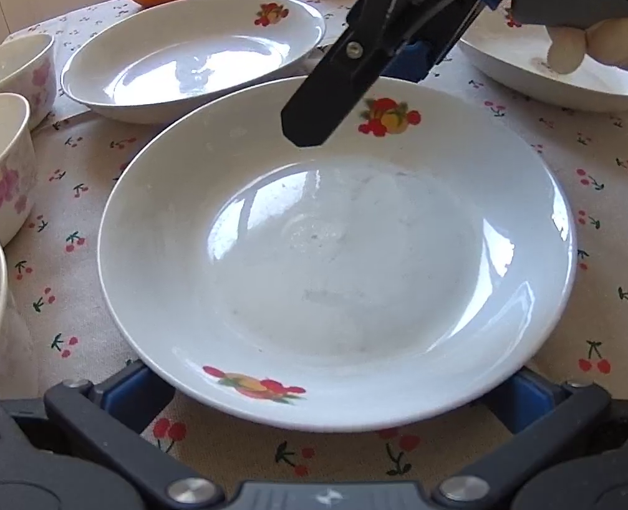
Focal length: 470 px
pixel (x=514, y=45) minus pixel (x=461, y=143) depth: 0.14 m
pixel (x=194, y=78) minus pixel (x=325, y=384) depth: 0.15 m
pixel (x=338, y=198) minus pixel (x=160, y=416) depth: 0.05 m
distance from camera to pixel (x=436, y=394): 0.11 m
spatial distance pixel (x=160, y=416) to pixel (x=325, y=384): 0.06 m
